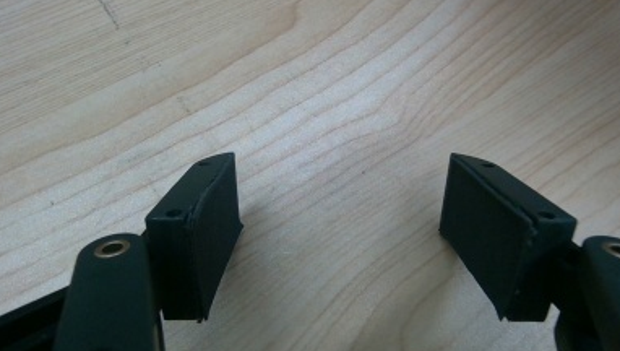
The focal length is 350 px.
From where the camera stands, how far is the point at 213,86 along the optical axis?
0.133 meters

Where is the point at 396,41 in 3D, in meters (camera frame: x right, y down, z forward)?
(0.036, -0.055, 0.143)

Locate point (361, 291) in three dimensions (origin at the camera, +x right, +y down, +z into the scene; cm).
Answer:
(1.4, 3.2, 9.8)

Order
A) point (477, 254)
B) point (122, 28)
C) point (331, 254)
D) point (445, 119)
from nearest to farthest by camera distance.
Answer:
point (477, 254) < point (331, 254) < point (445, 119) < point (122, 28)

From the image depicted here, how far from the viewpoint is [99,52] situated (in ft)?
0.465

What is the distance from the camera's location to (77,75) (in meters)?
0.136

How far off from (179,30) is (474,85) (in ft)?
0.397

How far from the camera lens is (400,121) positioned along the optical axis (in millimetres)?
125

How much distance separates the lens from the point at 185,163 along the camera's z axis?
11.7 centimetres

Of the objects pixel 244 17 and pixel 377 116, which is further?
pixel 244 17

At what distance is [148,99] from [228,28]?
46 mm

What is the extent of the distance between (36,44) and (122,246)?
12.7 cm

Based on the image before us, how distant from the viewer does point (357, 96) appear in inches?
5.12

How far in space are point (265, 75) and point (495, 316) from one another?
0.360 feet

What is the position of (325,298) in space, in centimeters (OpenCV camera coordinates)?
(0.4, 3.4, 9.7)

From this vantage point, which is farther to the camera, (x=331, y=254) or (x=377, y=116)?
(x=377, y=116)

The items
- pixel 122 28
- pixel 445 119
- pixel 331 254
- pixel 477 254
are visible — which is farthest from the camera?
pixel 122 28

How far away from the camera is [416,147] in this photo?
0.392ft

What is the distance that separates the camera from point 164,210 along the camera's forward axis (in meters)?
0.067

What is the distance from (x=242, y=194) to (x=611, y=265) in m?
0.090

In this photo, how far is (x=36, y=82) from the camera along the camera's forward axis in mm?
135

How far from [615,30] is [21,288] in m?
0.234

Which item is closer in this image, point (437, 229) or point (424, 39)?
point (437, 229)
